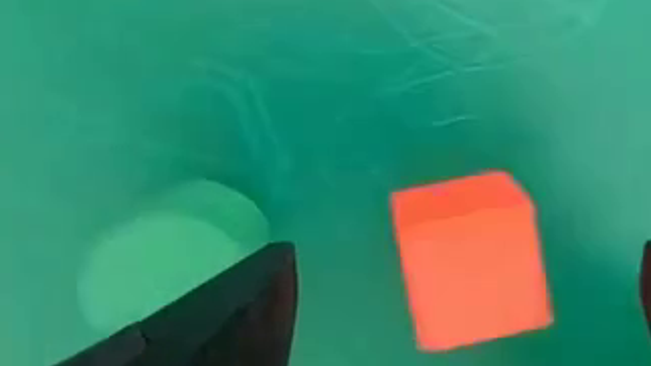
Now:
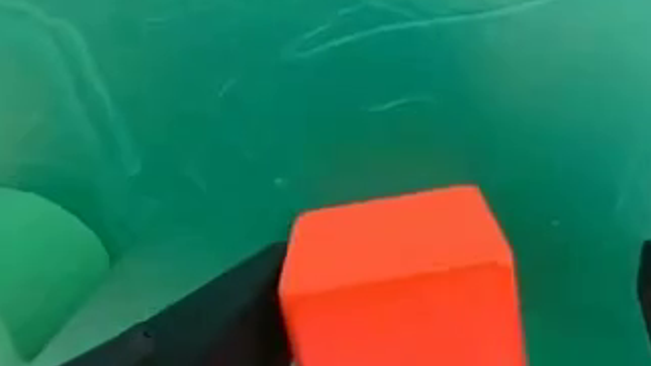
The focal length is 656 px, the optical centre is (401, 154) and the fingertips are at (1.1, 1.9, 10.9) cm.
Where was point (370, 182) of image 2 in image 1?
[435, 170]
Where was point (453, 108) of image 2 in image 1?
[486, 121]
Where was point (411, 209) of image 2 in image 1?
[464, 183]
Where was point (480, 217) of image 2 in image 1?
[510, 190]
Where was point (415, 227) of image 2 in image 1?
[469, 191]
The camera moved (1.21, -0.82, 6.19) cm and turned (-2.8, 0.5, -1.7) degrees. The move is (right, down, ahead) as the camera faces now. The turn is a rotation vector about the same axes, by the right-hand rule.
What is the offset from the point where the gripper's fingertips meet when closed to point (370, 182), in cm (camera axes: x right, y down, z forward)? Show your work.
Same point in image 1: (435, 170)
Lens distortion: small
Without the rotation = (435, 170) rotated by (2.8, -0.5, 1.7) degrees = (429, 139)
Shift in x = 429 - 370 = 59 px
Pixels from centre = 429 - 401 = 28 px
Depth = (focal length × move right - pixels from centre × move ahead) / shift = (656 × 1.21 - 28 × 6.19) / 59 = (793.76 - 173.32) / 59 = 620.44 / 59 = 10.5 cm
Right of the camera = (x - centre x) × depth / focal length = (370 - 401) × 10.5 / 656 = -0.5 cm
Down from the camera = (y - centre y) × depth / focal length = (182 - 154) × 10.5 / 656 = 0.4 cm
From the fingertips = (right, down, depth) - fingertips = (-0.5, 0.4, 10.5) - (1.1, 1.9, 10.9) = (-1.6, -1.5, -0.4) cm
Is that point where the fingertips would close? maybe
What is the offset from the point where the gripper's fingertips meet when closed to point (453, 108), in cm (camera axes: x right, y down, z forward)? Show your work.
Same point in image 1: (486, 121)
Lens distortion: small
Without the rotation = (486, 121) rotated by (2.8, -0.5, 1.7) degrees = (482, 91)
Shift in x = 482 - 453 = 29 px
Pixels from centre = 482 - 401 = 81 px
Depth = (focal length × move right - pixels from centre × move ahead) / shift = (656 × 1.21 - 81 × 6.19) / 29 = (793.76 - 501.39) / 29 = 292.37 / 29 = 10.1 cm
Right of the camera = (x - centre x) × depth / focal length = (453 - 401) × 10.1 / 656 = 0.8 cm
Down from the camera = (y - centre y) × depth / focal length = (108 - 154) × 10.1 / 656 = -0.7 cm
From the fingertips = (right, down, depth) - fingertips = (0.8, -0.7, 10.1) - (1.1, 1.9, 10.9) = (-0.3, -2.6, -0.8) cm
Is that point where the fingertips would close? no
